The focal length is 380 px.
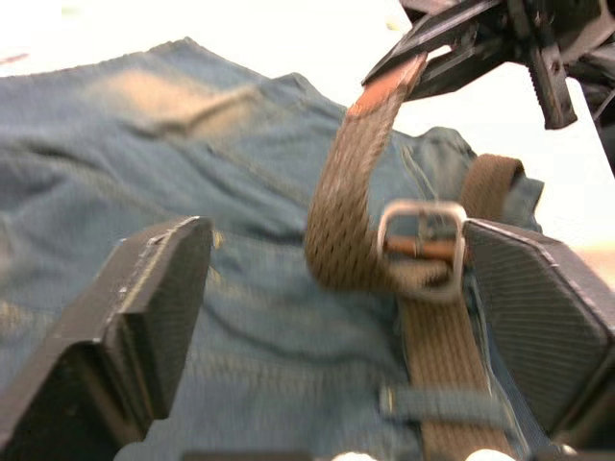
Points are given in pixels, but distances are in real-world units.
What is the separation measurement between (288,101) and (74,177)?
0.242 metres

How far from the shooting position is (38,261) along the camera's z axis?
0.216 m

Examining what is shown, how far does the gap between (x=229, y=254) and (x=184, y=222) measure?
16.2cm

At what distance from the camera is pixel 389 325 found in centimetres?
21.6

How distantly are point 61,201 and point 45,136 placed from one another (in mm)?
104

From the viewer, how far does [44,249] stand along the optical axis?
0.728 feet

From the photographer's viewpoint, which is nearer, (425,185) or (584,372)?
(584,372)

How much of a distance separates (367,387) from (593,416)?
138 millimetres

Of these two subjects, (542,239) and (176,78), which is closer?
(542,239)

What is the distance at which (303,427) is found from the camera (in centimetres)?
17.4

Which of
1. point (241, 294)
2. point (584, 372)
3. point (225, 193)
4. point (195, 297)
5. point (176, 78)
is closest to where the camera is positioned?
point (584, 372)

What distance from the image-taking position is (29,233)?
0.736ft

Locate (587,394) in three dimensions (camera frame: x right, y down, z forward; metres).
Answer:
(0.045, 0.026, 0.061)

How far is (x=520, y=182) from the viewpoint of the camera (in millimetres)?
284

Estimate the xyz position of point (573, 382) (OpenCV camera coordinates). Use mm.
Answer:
(44, 25, 63)

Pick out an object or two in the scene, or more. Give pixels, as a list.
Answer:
- buckle [420, 243]

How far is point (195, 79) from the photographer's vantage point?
0.448 meters

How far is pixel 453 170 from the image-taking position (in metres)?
0.334
